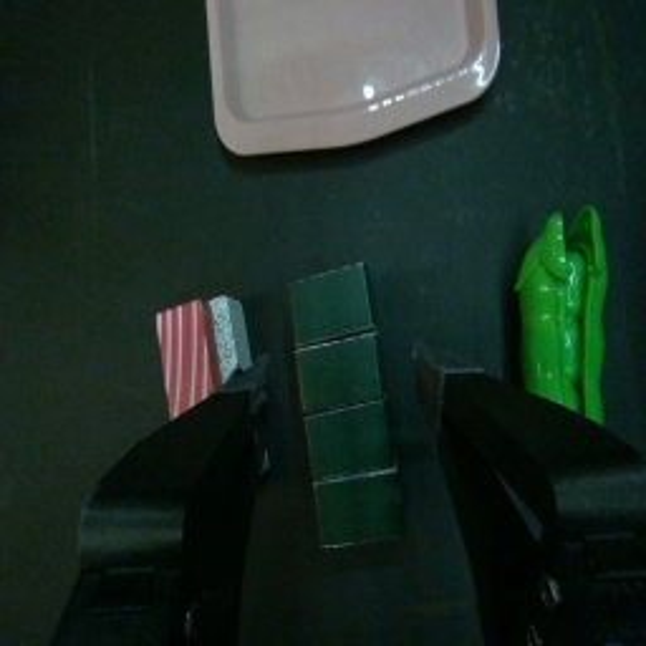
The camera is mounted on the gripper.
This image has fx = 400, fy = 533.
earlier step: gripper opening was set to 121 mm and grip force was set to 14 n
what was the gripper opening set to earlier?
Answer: 121 mm
Are the camera and the point at pixel (341, 417) more than 40 centimetres apart?
Answer: No
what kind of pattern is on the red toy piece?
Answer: it has pale stripes running along it.
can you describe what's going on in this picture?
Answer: two dark gripper fingers reach in from the bottom over a dark surface, with a row of dark green squares between them. a red and white striped piece with a grey side is on the left, and a bright green pea pod toy is on the right. part of a pale pinkish tray shows at the top.
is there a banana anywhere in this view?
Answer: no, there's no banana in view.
